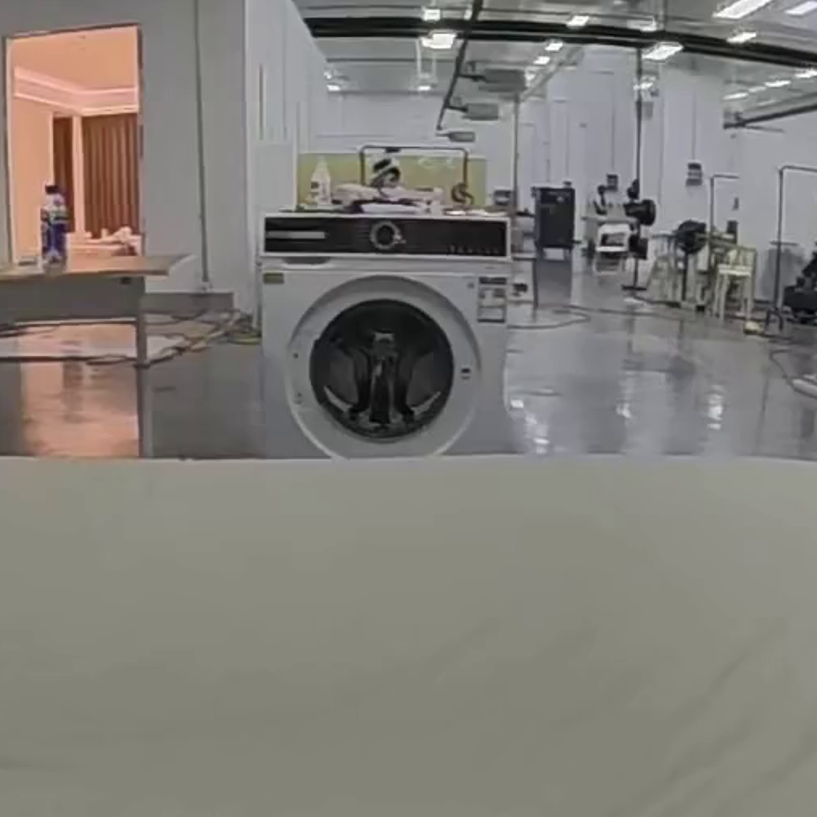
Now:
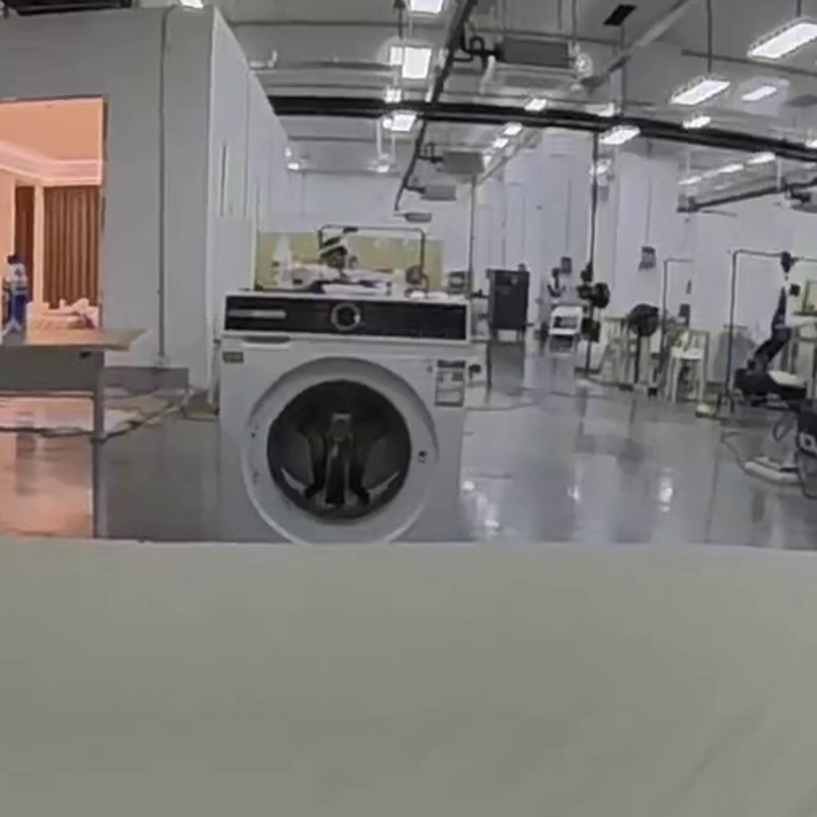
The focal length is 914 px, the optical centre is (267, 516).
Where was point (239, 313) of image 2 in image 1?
[278, 235]
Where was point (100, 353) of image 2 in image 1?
[141, 279]
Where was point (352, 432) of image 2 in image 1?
[394, 351]
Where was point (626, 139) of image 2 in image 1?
[669, 54]
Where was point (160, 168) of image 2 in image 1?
[197, 94]
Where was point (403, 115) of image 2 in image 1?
[442, 33]
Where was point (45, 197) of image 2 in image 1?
[83, 127]
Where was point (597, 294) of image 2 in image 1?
[643, 211]
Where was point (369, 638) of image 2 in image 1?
[405, 549]
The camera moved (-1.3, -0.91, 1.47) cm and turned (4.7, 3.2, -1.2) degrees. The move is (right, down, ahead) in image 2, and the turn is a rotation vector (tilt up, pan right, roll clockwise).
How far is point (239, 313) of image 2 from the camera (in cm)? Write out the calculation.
Same point in image 1: (278, 235)
Lens distortion: too large to triangulate
Depth by eye: about 213.7 cm
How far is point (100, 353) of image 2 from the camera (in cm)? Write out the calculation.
Same point in image 1: (141, 279)
Lens distortion: small
Corrected for the turn = (141, 279) rotated by (-4.7, -3.2, 1.2) degrees = (95, 353)
Disparity in x = 95 - 100 = -5 px, too small to triangulate
Depth by eye: about 208.2 cm
